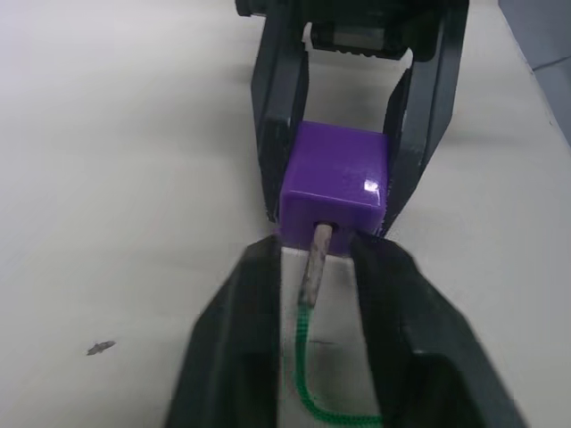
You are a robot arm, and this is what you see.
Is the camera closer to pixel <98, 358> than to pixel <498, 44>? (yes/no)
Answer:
Yes
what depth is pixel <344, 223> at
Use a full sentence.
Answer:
The z-distance from the camera to pixel <344, 223> is 3.9 in.
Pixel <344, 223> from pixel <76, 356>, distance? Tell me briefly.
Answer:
Straight-line distance, pixel <344, 223> to pixel <76, 356>: 3.3 in.
